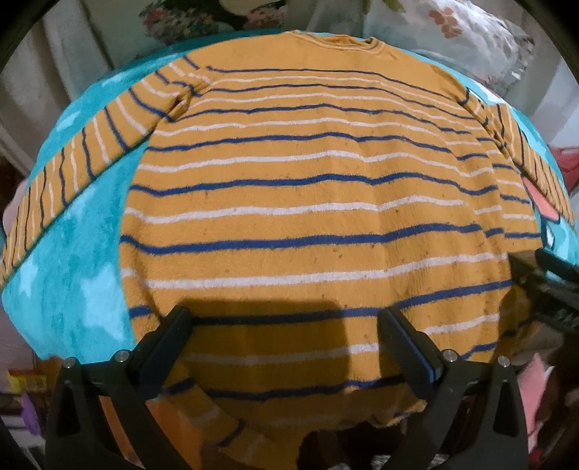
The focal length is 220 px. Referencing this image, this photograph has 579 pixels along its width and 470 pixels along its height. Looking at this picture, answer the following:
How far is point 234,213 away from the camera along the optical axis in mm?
120

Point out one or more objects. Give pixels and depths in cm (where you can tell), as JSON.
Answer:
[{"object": "mustard-yellow sweater", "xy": [308, 202], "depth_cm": 12.3}, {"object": "teal blanket", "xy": [79, 246]}]

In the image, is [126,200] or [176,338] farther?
[126,200]

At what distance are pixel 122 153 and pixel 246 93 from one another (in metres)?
0.123

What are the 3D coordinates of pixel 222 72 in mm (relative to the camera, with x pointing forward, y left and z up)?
(178, 68, 180)

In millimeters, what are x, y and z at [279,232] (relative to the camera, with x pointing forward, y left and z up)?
(116, 4, 5)

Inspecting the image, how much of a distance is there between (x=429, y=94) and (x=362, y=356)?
29.5 cm

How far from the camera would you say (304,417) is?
0.087 m

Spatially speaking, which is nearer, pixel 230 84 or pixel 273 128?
pixel 273 128

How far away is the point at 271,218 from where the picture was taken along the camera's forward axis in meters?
0.119

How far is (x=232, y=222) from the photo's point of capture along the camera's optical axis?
118mm

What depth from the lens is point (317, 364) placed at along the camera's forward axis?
9.3 centimetres

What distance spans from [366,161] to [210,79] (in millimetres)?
172

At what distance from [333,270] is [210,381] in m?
0.084

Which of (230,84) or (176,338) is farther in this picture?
(230,84)

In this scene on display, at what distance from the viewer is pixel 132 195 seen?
4.46 inches

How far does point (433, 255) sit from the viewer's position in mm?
103

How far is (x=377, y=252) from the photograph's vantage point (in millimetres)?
113
